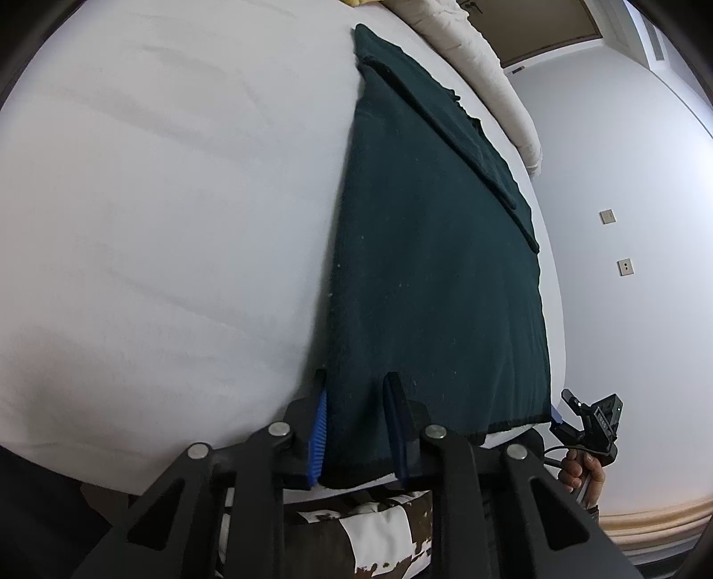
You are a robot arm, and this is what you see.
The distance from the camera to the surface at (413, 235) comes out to 176 millimeters.
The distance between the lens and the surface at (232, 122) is 101 millimeters.
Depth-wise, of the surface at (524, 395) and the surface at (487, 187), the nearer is the surface at (524, 395).
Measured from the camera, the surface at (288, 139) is 123 millimeters away.
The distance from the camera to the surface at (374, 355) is 130 millimeters.
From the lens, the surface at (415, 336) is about 157 millimeters away.
